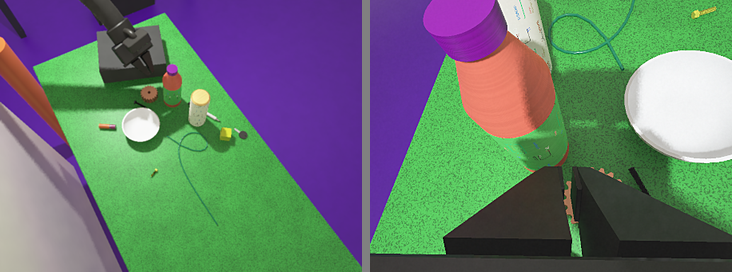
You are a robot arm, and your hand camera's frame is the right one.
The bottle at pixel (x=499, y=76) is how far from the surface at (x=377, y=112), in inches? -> Just about 74 inches.
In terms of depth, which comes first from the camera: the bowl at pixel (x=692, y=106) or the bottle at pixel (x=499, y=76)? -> It's the bottle.
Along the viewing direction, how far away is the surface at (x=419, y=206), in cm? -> Close to 23 centimeters.
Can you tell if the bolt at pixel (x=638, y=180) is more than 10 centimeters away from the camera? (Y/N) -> Y
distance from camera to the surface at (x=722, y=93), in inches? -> Looks like 8 inches.
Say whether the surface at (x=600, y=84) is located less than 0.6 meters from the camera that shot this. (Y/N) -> Y
